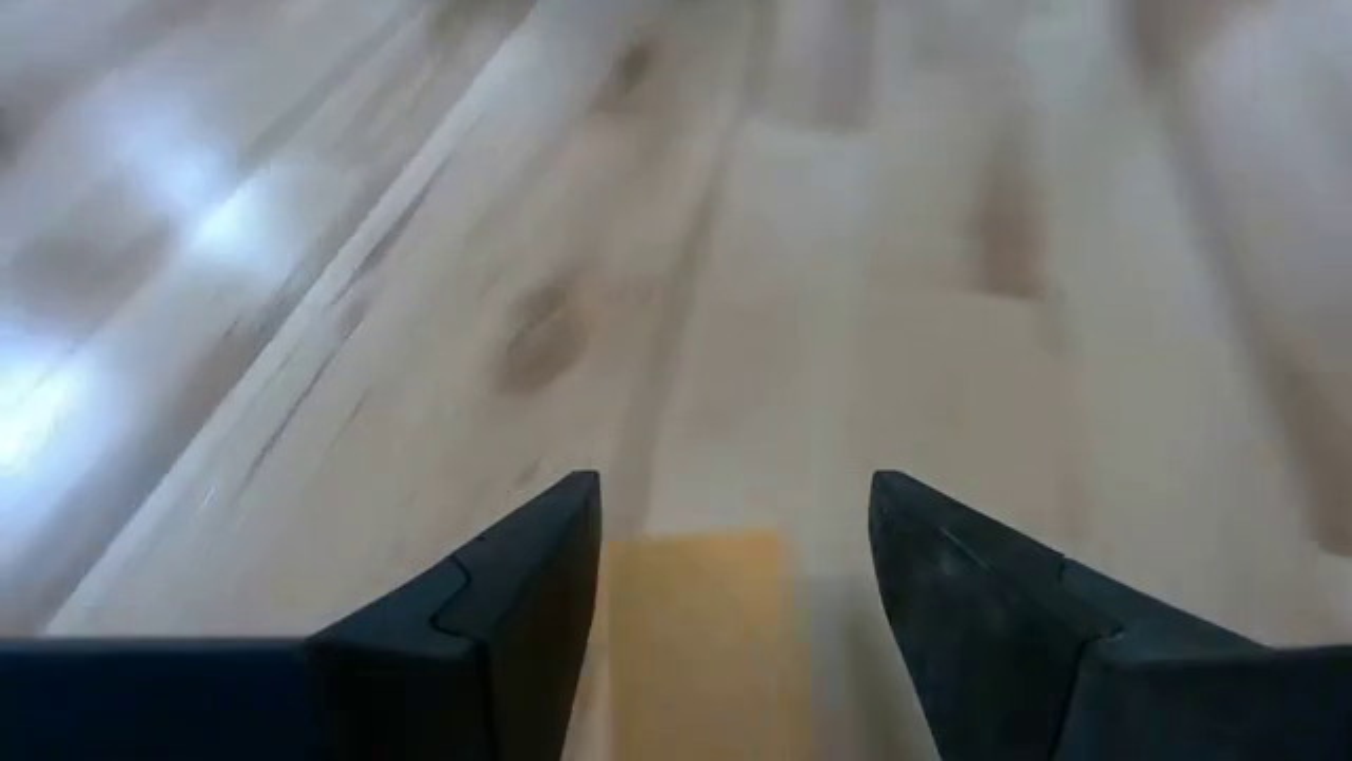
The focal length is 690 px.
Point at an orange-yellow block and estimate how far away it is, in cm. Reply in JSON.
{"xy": [698, 633], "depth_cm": 11.4}
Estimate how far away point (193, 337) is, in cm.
16.3
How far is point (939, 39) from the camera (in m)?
0.247
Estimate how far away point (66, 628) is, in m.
0.120
